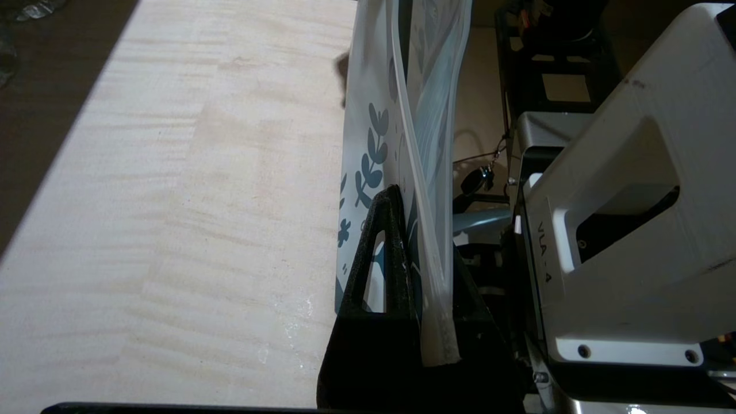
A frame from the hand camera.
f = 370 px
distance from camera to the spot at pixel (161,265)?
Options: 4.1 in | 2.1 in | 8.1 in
8.1 in

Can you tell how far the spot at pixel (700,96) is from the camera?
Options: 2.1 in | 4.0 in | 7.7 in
7.7 in

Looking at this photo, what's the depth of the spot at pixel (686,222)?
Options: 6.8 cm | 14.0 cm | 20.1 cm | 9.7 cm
20.1 cm

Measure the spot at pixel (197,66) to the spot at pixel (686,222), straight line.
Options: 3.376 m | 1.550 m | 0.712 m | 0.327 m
0.327 m

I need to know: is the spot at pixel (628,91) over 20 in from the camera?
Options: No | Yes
No

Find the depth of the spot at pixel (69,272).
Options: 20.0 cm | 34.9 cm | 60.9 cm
20.0 cm

